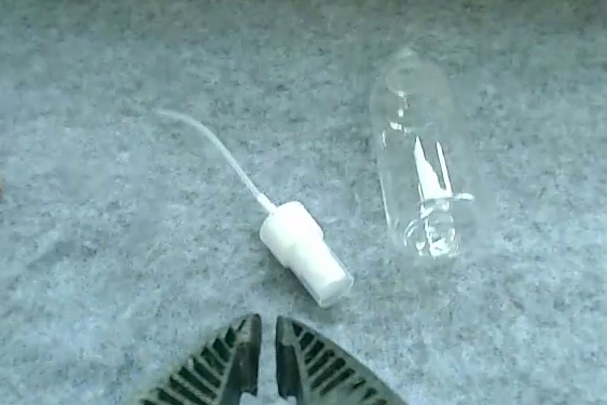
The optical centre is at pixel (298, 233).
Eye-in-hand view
- What translation vector, in millimetres, points from the camera to the bottle? Axes: x right, y down, z forward.
= (63, -16, 229)
